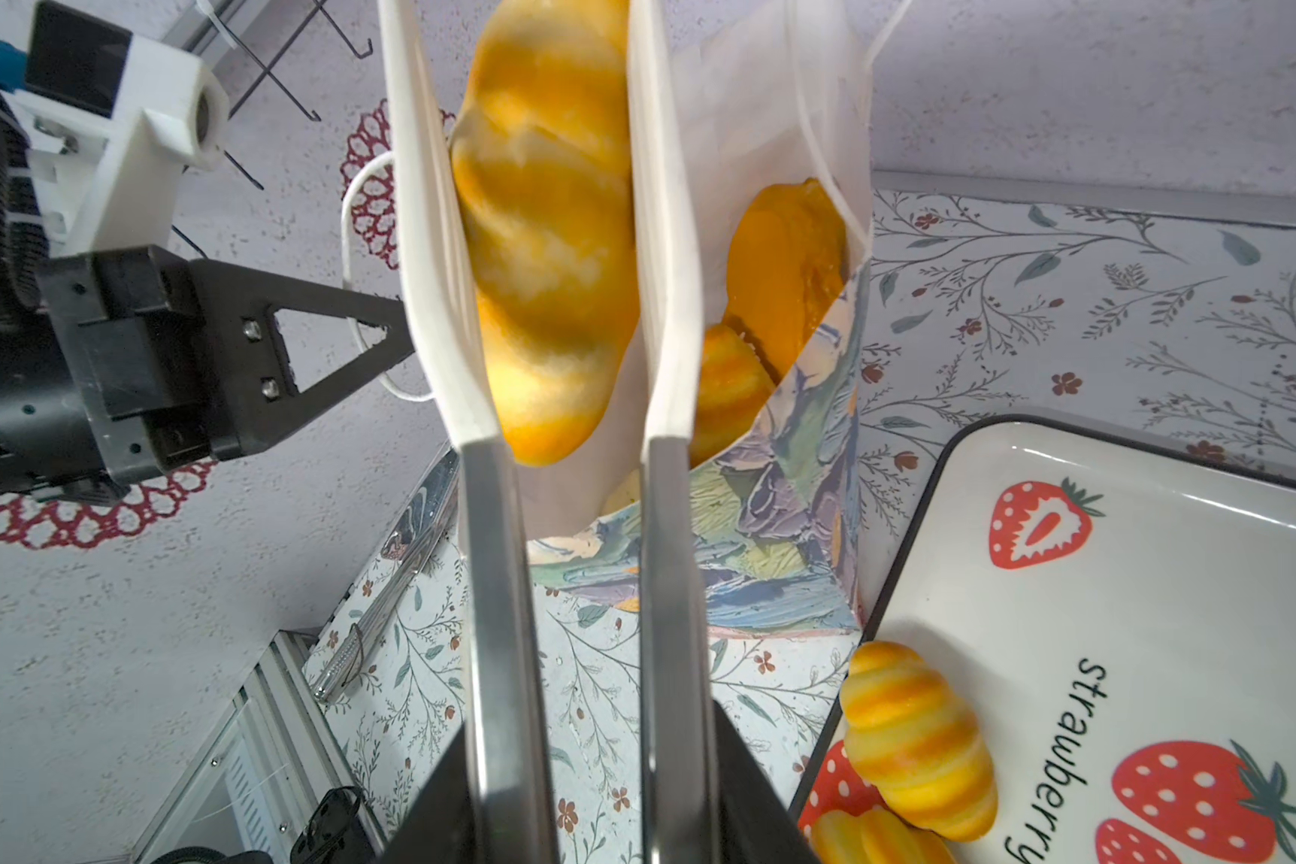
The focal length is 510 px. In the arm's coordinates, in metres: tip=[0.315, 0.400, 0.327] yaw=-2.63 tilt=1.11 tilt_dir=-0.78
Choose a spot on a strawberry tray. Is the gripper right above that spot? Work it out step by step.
Strawberry tray: pixel (1108, 580)
Going straight down, the gripper lands at: (593, 727)
Error right in the picture ~ 0.173 m
Error up in the picture ~ 0.079 m
Picture right, in the arm's axes = (cos(yaw), sin(yaw)) = (cos(-2.63), sin(-2.63)) = (-0.872, -0.490)
Picture up, in the arm's axes = (-sin(yaw), cos(yaw)) = (0.490, -0.872)
Move = error right * picture right + error up * picture up = 0.173 * (-0.872, -0.490) + 0.079 * (0.490, -0.872) = (-0.112, -0.154) m
New position = tip + move = (0.315, 0.400) + (-0.112, -0.154) = (0.203, 0.246) m
Length of the move = sqrt((-0.112)**2 + (-0.154)**2) = 0.190 m
Lined up (within 0.02 m)? 0.190 >= 0.02, so no
